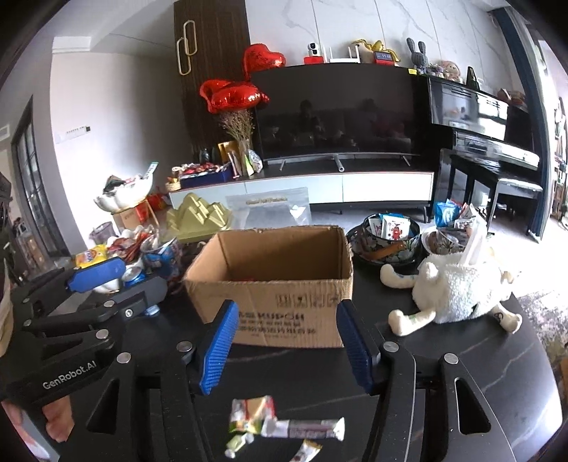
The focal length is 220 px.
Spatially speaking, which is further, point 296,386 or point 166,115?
point 166,115

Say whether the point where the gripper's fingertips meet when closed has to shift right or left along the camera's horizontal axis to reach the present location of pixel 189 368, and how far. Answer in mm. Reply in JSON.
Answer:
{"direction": "left", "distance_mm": 40}

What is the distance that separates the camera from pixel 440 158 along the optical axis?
3.664 feet

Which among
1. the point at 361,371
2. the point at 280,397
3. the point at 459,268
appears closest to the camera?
the point at 361,371

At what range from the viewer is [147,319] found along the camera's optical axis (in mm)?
416

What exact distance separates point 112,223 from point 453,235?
2.475 metres

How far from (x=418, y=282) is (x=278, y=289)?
0.928 ft

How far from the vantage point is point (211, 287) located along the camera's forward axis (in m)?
0.277

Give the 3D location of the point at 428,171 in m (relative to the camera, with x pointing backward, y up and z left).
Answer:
(-1.208, 0.501, -0.964)

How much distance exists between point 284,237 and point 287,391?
10.18 inches

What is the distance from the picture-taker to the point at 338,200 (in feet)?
4.605

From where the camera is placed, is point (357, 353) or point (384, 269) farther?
point (384, 269)

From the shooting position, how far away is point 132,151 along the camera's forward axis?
80.69 inches

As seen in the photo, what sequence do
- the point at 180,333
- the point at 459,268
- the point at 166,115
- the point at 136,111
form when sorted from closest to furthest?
the point at 459,268
the point at 180,333
the point at 136,111
the point at 166,115

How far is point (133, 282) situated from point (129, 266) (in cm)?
6.6

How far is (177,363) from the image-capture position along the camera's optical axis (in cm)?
6.8

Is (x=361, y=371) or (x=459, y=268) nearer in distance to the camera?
(x=361, y=371)

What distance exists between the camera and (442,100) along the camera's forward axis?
100.2cm

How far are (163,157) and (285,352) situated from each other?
326.1 centimetres

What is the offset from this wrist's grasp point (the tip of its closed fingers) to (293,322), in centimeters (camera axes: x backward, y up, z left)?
(-16.6, -7.3, -0.7)

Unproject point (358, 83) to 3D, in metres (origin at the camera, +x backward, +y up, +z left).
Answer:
(-1.169, 1.131, -0.500)

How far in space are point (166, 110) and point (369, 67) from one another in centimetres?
296.0

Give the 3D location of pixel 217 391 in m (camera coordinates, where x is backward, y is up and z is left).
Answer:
(-0.278, -0.232, 0.110)

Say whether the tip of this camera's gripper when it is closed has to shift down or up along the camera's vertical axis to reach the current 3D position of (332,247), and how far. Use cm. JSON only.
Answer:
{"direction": "up", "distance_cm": 3.2}

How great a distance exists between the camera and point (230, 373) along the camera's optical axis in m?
0.307

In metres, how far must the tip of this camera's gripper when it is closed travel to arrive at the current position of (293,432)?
0.222

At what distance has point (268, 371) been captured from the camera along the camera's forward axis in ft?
1.004
